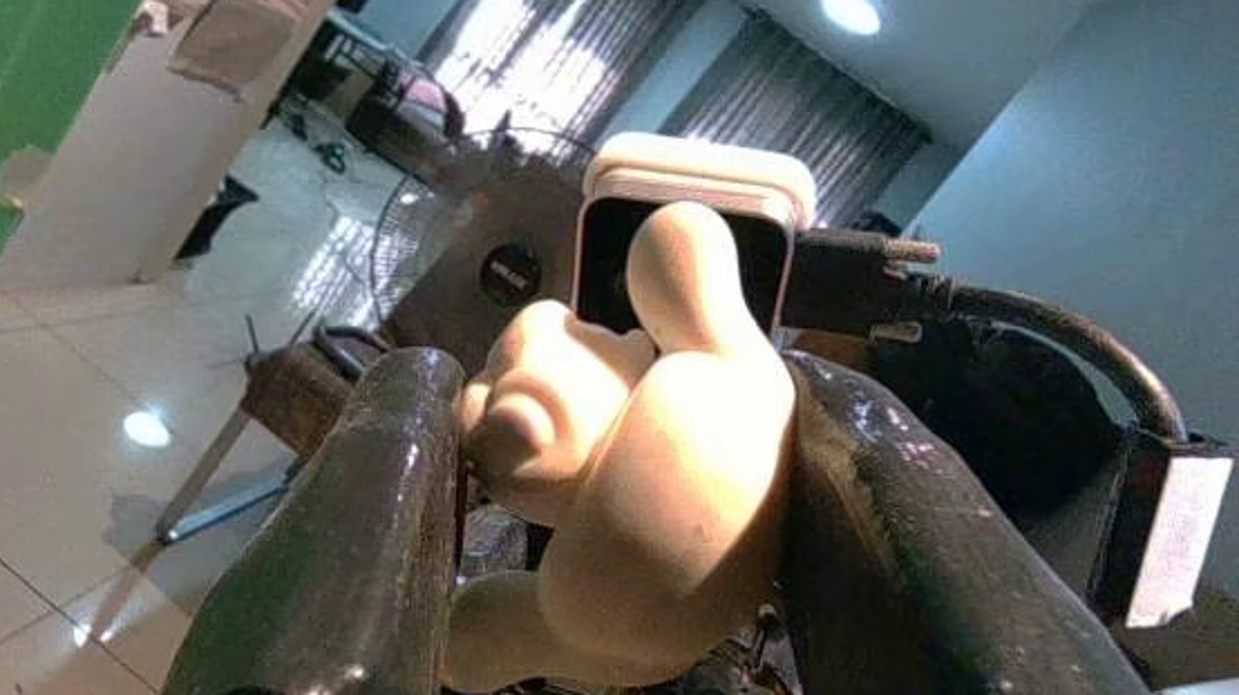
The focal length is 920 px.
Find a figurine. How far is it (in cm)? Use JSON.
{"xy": [631, 439], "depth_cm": 8.6}
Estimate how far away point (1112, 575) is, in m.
0.140
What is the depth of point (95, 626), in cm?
119.0
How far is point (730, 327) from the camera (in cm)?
9.3
